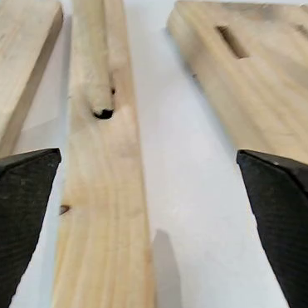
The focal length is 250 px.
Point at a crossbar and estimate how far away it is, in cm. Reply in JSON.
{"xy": [85, 14], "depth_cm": 8.7}
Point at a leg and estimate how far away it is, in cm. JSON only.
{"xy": [103, 196], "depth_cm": 10.8}
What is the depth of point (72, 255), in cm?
9.4
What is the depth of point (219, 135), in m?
0.163
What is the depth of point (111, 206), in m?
0.106
